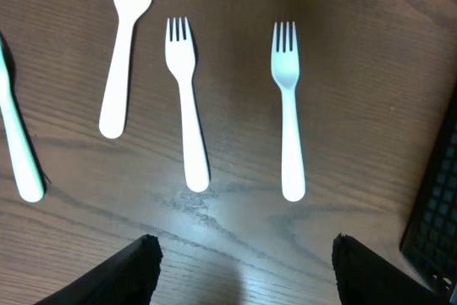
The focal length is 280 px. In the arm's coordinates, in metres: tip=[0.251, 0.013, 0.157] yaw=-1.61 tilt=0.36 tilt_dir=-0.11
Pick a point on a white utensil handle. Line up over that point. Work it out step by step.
White utensil handle: pixel (294, 183)
Spot straight below the gripper: (238, 170)
Gap right in the picture ~ 0.054 m
Gap up in the picture ~ -0.012 m
Picture right, in the arm's axes = (cos(yaw), sin(yaw)) = (cos(-1.61), sin(-1.61)) = (-0.039, -0.999)
Picture up, in the arm's axes = (-sin(yaw), cos(yaw)) = (0.999, -0.039)
Move = gap right * picture right + gap up * picture up = 0.054 * (-0.039, -0.999) + (-0.012) * (0.999, -0.039) = (-0.014, -0.053) m
Target = tip + move = (0.251, 0.013) + (-0.014, -0.053) = (0.237, -0.040) m
Distance to move = sqrt((-0.014)**2 + (-0.053)**2) = 0.055 m
Lined up to begin with (within 0.02 m)? 0.055 >= 0.02, so no
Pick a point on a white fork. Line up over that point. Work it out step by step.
White fork: pixel (284, 64)
Spot straight below the gripper: (238, 170)
Gap right in the picture ~ 0.040 m
Gap up in the picture ~ 0.098 m
Picture right, in the arm's axes = (cos(yaw), sin(yaw)) = (cos(-1.61), sin(-1.61)) = (-0.039, -0.999)
Picture up, in the arm's axes = (-sin(yaw), cos(yaw)) = (0.999, -0.039)
Move = gap right * picture right + gap up * picture up = 0.040 * (-0.039, -0.999) + 0.098 * (0.999, -0.039) = (0.096, -0.044) m
Target = tip + move = (0.251, 0.013) + (0.096, -0.044) = (0.347, -0.031) m
Distance to move = sqrt(0.096**2 + (-0.044)**2) = 0.106 m
Lined up to begin with (within 0.02 m)? 0.106 >= 0.02, so no
